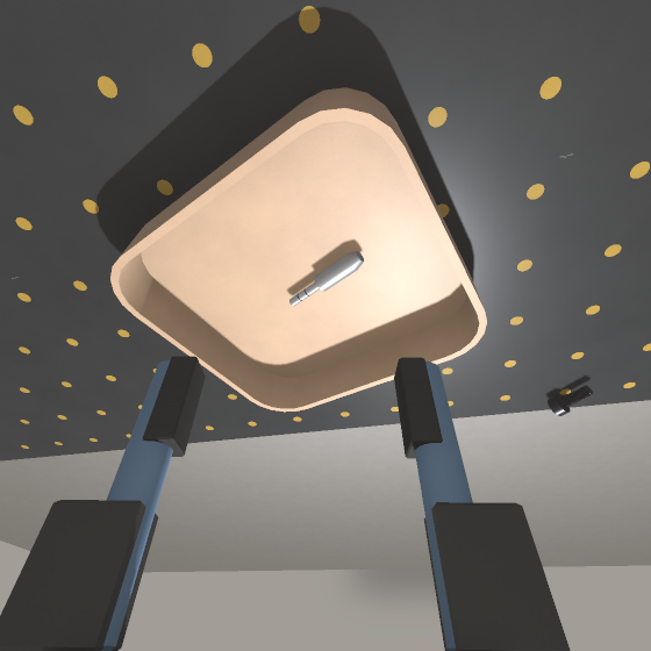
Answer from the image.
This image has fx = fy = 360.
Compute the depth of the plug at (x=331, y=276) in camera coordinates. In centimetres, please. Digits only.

25.2

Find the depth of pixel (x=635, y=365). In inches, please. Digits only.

12.9

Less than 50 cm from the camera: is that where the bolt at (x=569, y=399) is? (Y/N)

Y

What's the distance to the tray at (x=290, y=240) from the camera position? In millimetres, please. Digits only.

248

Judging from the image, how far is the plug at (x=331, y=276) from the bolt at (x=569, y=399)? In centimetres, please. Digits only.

26.9

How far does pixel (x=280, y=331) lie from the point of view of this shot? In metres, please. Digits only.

0.312

